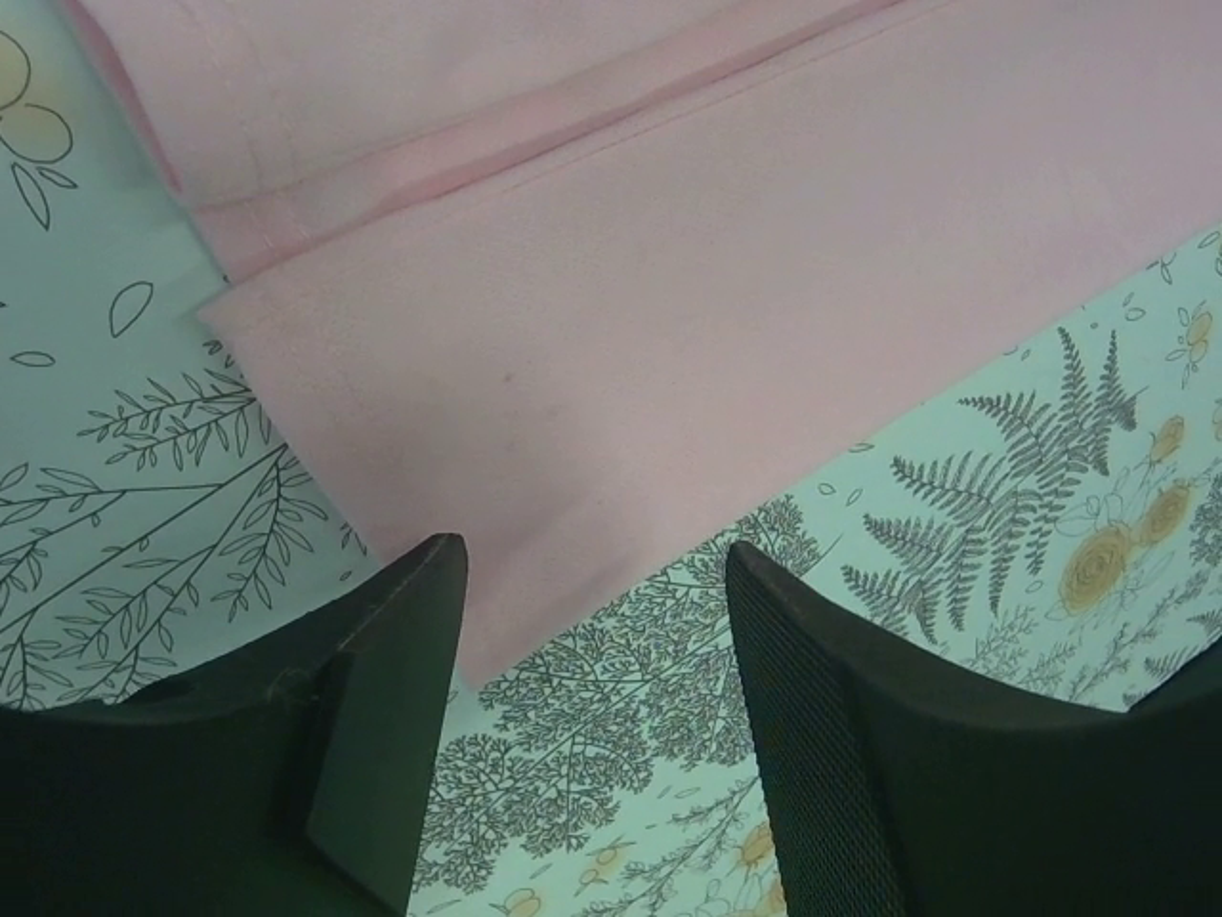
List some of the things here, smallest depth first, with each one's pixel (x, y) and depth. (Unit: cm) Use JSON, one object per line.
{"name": "pink cloth", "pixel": [283, 134], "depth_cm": 12.2}
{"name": "pink cloth", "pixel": [583, 360], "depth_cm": 16.9}

